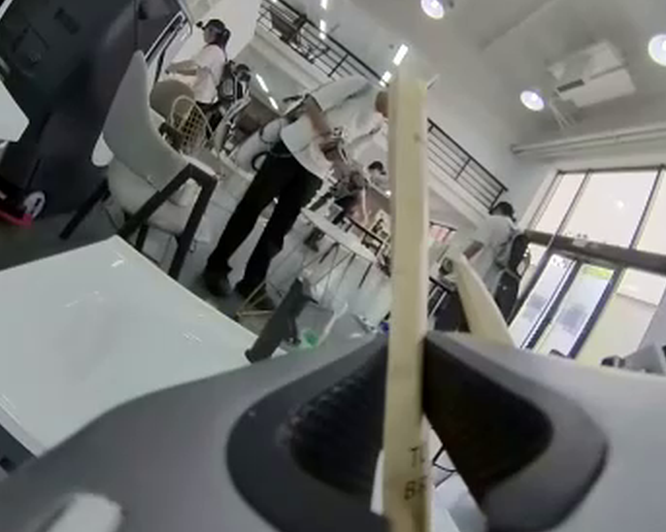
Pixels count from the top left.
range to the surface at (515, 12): 3.30 m
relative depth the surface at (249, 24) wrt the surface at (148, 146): 2.57 m
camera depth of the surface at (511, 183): 5.86 m
